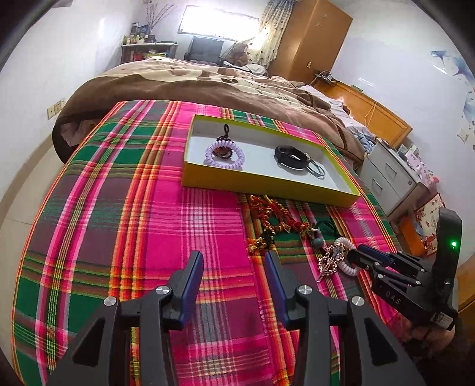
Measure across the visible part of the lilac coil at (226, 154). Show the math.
Physical span ≈ 5.4 cm
Endpoints: (205, 151), (244, 157)
Span in pixels = √((244 - 205)² + (157 - 151)²) = 39 px
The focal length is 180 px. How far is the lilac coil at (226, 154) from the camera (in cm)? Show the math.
Depth = focal length × physical span / span in pixels = 180 × 5.4 / 39 = 24.9 cm
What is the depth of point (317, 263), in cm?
18.6
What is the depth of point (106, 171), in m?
0.184
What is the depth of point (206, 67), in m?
1.098
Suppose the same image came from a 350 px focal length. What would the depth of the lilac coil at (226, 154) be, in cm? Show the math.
Depth = focal length × physical span / span in pixels = 350 × 5.4 / 39 = 48.5 cm
